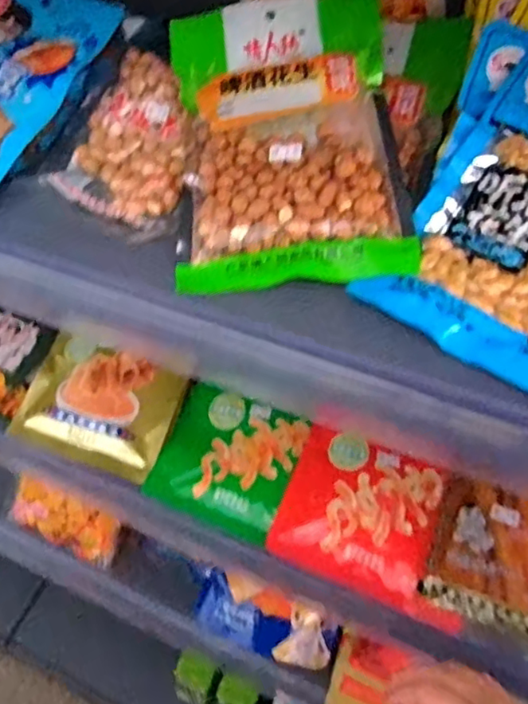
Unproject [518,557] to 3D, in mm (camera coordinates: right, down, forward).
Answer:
(202, 162, 530)

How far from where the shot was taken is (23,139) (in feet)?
1.483

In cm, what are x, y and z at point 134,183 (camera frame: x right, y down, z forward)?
(-10.1, -13.2, 45.7)

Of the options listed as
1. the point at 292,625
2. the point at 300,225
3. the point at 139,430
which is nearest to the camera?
the point at 300,225

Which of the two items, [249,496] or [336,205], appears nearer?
[336,205]

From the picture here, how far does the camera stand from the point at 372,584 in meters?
0.540

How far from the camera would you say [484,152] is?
1.336ft

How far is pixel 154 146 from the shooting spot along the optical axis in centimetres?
46.7

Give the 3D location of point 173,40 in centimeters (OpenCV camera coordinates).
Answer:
(-7.2, -24.6, 45.2)

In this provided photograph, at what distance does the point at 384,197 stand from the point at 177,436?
338mm

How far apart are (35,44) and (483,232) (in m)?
0.381

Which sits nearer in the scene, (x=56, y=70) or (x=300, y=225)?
(x=300, y=225)

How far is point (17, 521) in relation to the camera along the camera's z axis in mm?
790

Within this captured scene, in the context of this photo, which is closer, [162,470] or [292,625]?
[162,470]

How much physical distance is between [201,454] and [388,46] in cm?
40.4

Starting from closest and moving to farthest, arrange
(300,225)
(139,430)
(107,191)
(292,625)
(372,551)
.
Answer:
(300,225)
(107,191)
(372,551)
(139,430)
(292,625)

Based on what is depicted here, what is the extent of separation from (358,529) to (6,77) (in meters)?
0.489

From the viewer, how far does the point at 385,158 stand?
414 mm

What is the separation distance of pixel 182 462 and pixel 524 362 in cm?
35.4

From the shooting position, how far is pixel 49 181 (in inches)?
17.89

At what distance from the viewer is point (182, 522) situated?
1.934 feet

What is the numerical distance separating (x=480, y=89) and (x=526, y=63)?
0.034 metres

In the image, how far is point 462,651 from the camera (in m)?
0.515
